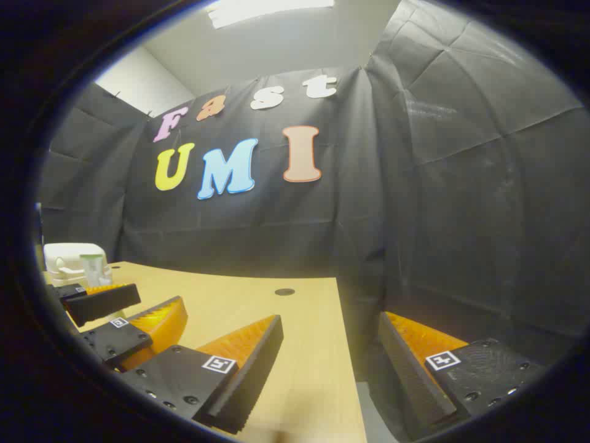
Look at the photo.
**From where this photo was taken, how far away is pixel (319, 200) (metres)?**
0.835 m

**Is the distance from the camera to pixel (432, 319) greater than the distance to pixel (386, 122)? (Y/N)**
N

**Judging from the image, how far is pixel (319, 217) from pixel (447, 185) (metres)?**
0.561 m

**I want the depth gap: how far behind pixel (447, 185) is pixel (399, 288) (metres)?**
0.127 m

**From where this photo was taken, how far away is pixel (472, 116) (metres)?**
0.440 m

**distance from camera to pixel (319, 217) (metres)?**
0.828 m

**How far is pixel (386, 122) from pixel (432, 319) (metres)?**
1.062 m

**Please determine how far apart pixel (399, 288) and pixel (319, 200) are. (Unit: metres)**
0.557 m

